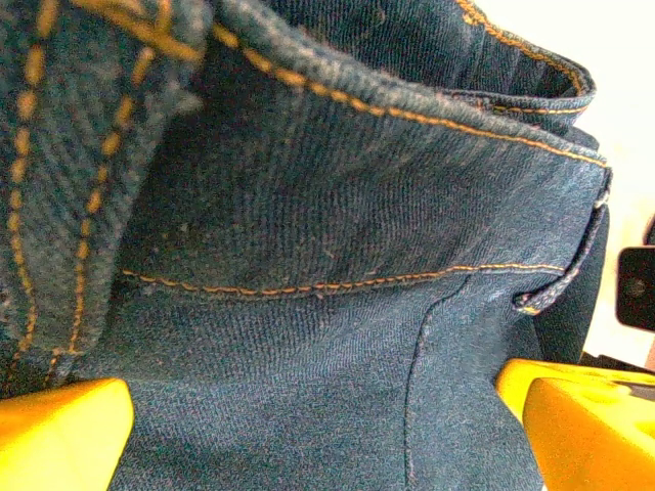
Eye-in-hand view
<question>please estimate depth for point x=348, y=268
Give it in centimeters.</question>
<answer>About 8.8 cm from the camera.</answer>
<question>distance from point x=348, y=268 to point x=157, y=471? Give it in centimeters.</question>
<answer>About 7.0 cm apart.</answer>
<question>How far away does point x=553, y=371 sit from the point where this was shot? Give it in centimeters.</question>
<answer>Point x=553, y=371 sits about 14.5 cm away.</answer>
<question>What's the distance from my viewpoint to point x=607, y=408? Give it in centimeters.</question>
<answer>That's 7.4 cm.</answer>
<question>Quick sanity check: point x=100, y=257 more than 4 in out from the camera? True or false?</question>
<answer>false</answer>
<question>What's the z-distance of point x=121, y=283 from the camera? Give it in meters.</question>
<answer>0.071 m.</answer>
